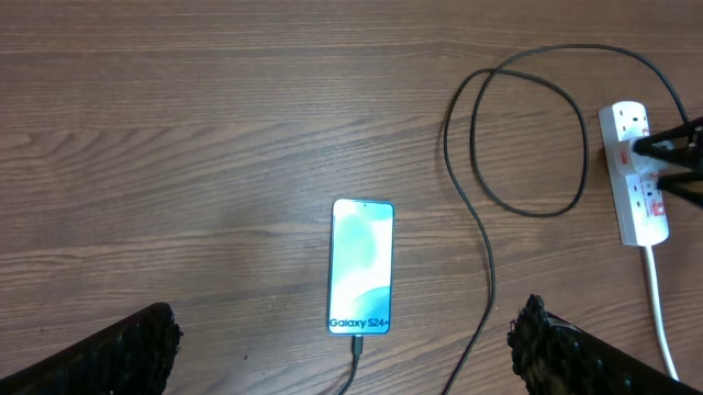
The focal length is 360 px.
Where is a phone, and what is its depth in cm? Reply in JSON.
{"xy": [363, 217], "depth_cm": 43.2}
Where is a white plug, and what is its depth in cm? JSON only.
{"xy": [633, 169], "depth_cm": 47.5}
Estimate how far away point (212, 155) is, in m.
0.410
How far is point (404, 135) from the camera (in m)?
0.461
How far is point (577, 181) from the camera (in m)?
0.510
